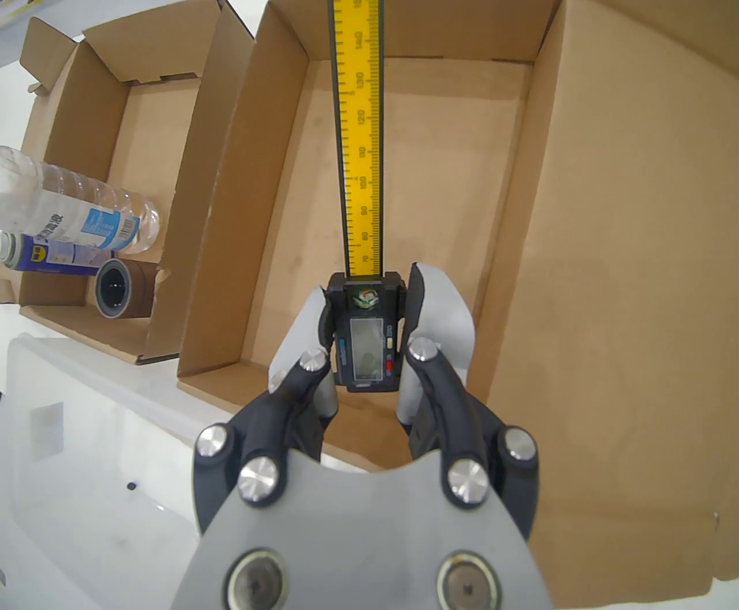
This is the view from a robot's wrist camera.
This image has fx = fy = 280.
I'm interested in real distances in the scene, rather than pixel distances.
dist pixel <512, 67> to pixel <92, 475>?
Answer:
0.618 m
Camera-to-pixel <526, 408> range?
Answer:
0.149 m
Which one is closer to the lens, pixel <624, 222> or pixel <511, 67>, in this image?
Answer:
pixel <624, 222>
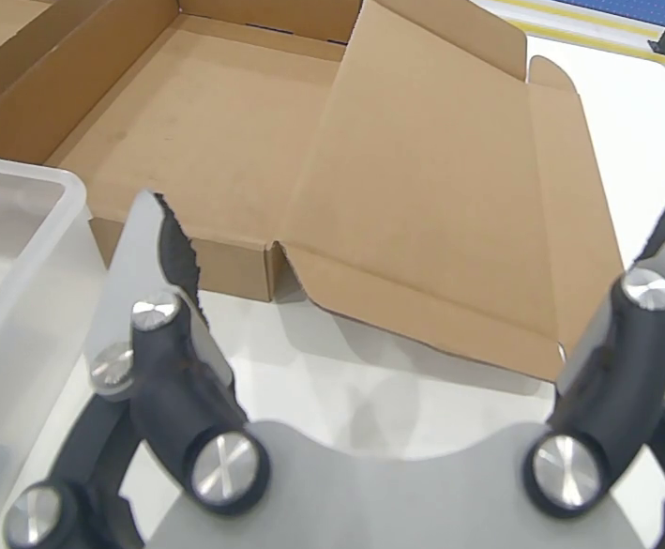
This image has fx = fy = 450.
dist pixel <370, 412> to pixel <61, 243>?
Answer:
0.188 m
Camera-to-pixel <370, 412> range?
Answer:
0.287 m
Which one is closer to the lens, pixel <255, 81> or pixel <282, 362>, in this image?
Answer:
pixel <282, 362>
